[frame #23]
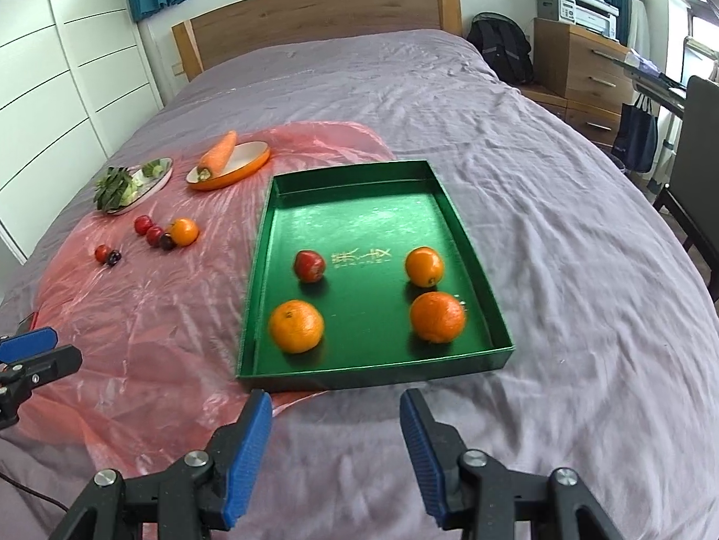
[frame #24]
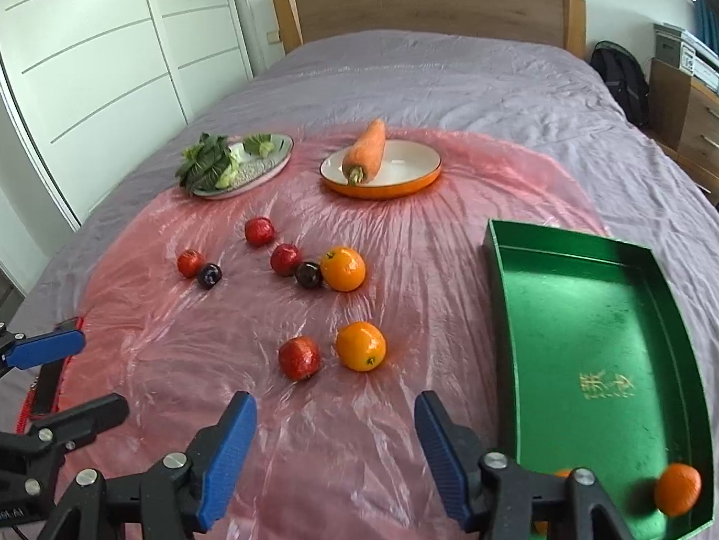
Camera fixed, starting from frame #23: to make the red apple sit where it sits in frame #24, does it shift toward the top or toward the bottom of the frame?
toward the bottom
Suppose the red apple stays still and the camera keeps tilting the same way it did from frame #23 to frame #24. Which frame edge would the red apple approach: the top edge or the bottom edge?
the bottom edge
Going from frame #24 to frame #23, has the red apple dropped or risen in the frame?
risen
